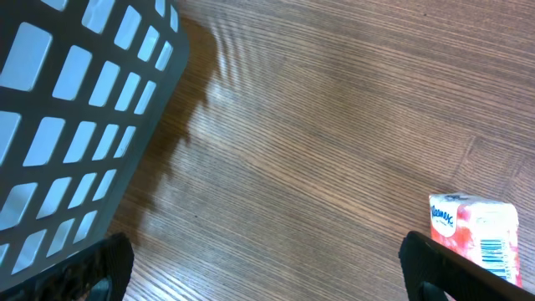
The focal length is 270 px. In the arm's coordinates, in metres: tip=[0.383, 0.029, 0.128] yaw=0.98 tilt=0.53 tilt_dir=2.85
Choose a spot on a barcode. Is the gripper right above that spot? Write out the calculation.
Barcode: pixel (495, 258)
Where the gripper would land: (294, 199)
Error right in the image ≈ 0.123 m
Error up in the image ≈ -0.025 m
Image right, in the arm's axes = (cos(yaw), sin(yaw)) = (cos(0.98), sin(0.98)) = (0.557, 0.830)
Image up, in the arm's axes = (-sin(yaw), cos(yaw)) = (-0.830, 0.557)
Move = error right * image right + error up * image up = 0.123 * (0.557, 0.830) + (-0.025) * (-0.830, 0.557) = (0.089, 0.088) m
New position = tip + move = (0.383, 0.029) + (0.089, 0.088) = (0.472, 0.117) m
Distance to move = sqrt(0.089^2 + 0.088^2) = 0.125 m
Lined up (within 0.02 m)? 0.125 >= 0.02, so no
